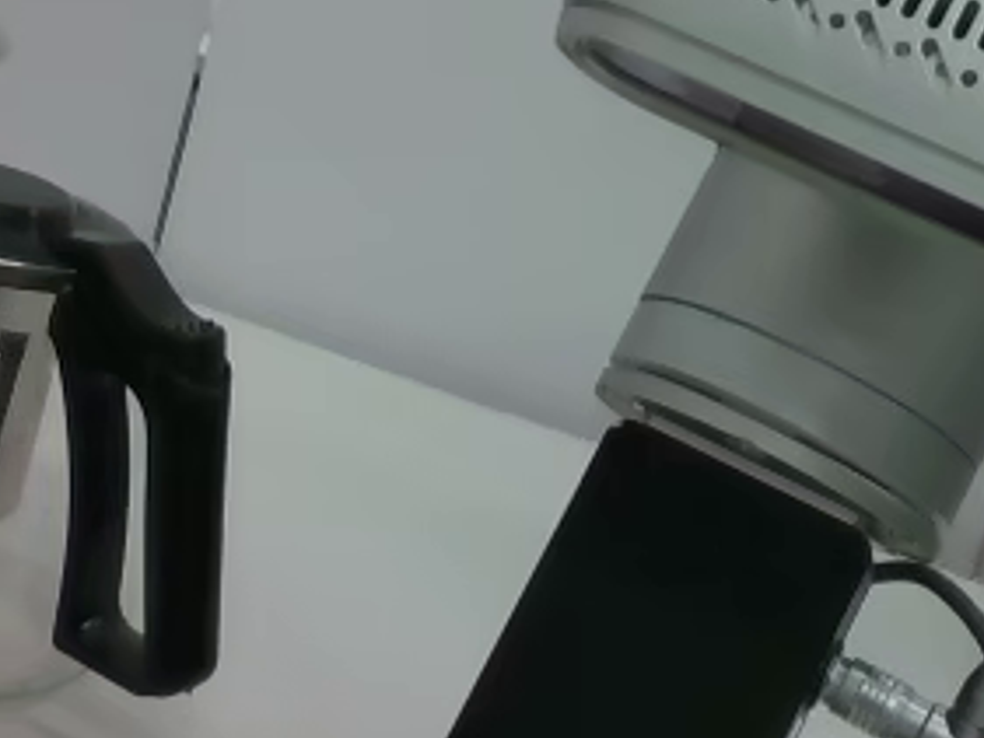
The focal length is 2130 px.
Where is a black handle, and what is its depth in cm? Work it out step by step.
Pixel: (127, 334)
Edges: (141, 243), (141, 694)
Size in the image = 694 − 243 = 451 px
Real size ≈ 10.9 cm
Depth = focal length × real size ÷ size in the image = 2130 × 10.9 ÷ 451 = 51.5 cm
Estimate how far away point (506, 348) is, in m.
0.923
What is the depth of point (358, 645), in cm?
62.4
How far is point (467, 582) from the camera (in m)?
0.695
